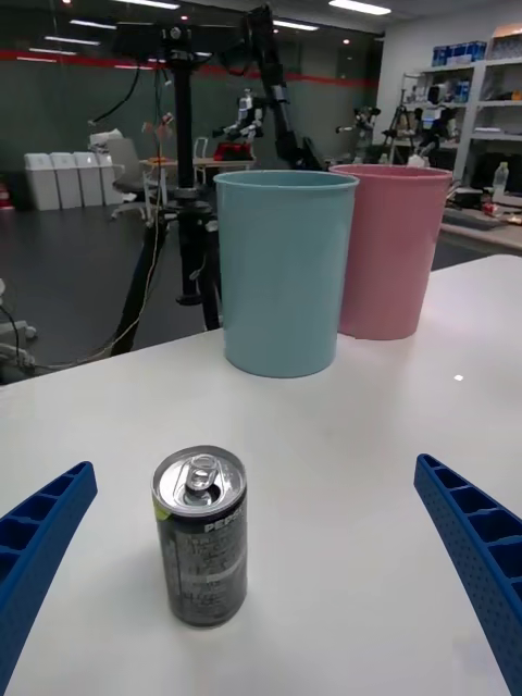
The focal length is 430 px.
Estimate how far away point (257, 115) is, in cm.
549.5
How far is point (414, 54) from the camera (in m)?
6.918
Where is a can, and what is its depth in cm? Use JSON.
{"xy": [201, 537], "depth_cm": 22.3}
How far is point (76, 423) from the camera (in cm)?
43.9
